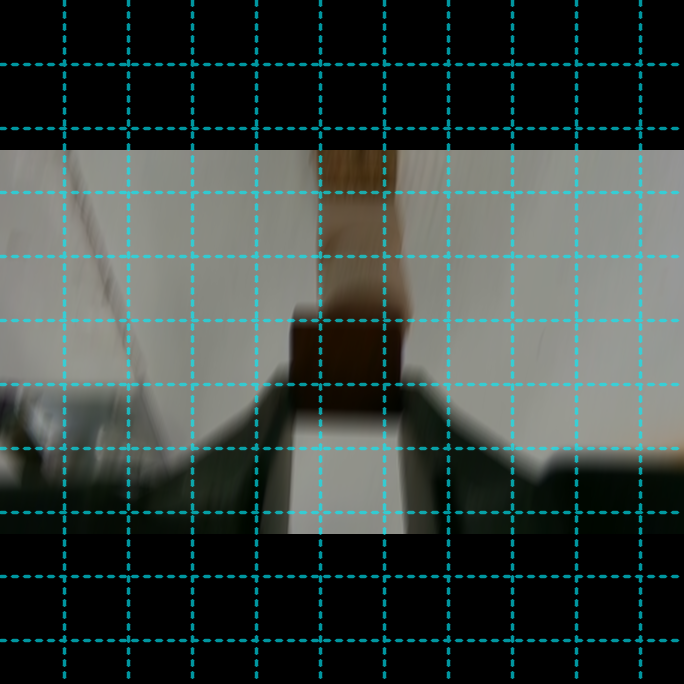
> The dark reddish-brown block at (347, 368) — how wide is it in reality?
2.9 centimetres
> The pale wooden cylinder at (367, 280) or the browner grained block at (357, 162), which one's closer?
The pale wooden cylinder
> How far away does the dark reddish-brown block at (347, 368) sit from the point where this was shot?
13.4 centimetres
